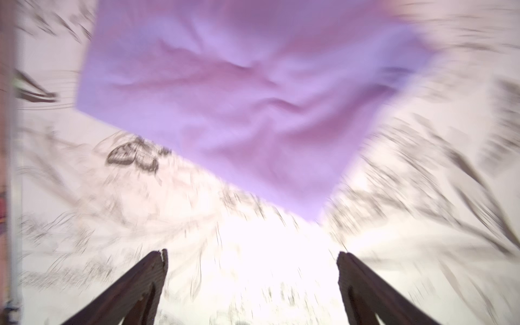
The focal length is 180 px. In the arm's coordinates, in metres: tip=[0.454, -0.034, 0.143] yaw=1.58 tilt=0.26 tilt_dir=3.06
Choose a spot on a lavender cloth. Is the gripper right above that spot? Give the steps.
Lavender cloth: at (257, 85)
Going straight down, the gripper lands at: (249, 191)
Offset right in the image: about 0.009 m
Offset up in the image: about 0.098 m
Image right, in the arm's axes = (cos(yaw), sin(yaw)) = (cos(1.58), sin(1.58)) = (-0.009, 1.000)
Image up, in the arm's axes = (-sin(yaw), cos(yaw)) = (-1.000, -0.009)
Move = offset right * image right + offset up * image up = 0.009 * (-0.009, 1.000) + 0.098 * (-1.000, -0.009) = (-0.098, 0.008) m
New position = tip + move = (0.454, -0.034) + (-0.098, 0.008) = (0.356, -0.026) m
Distance to move = sqrt((-0.098)^2 + 0.008^2) = 0.098 m
Lined up (within 0.02 m)? 0.098 >= 0.02, so no
